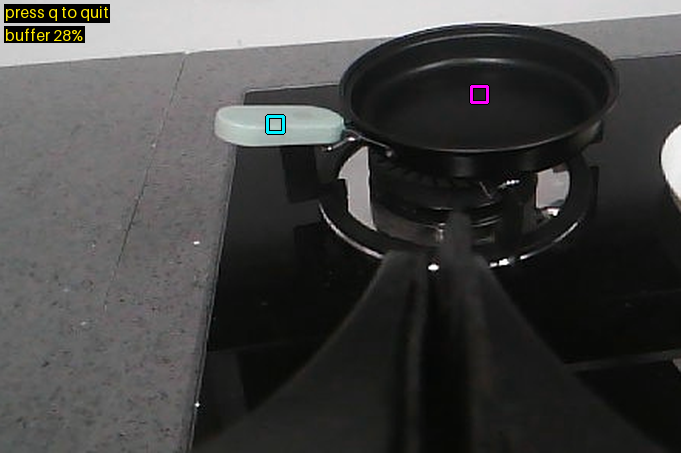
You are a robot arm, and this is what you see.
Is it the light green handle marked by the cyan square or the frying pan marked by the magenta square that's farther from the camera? the frying pan
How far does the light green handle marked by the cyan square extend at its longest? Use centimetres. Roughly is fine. about 6 centimeters
